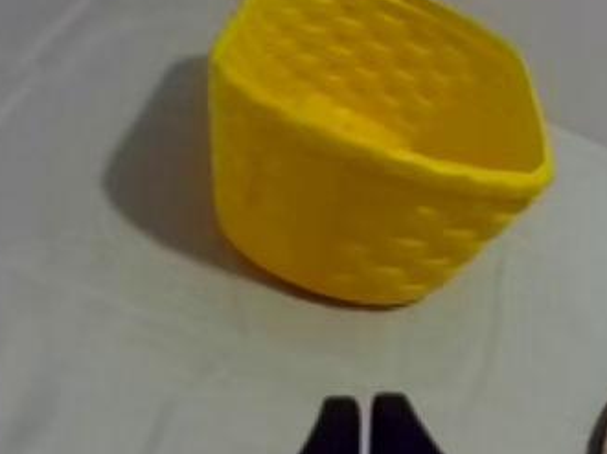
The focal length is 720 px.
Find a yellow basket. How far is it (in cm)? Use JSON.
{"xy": [383, 158], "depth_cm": 32.7}
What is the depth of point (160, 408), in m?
0.324
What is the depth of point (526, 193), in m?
0.359
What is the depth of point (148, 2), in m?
0.631
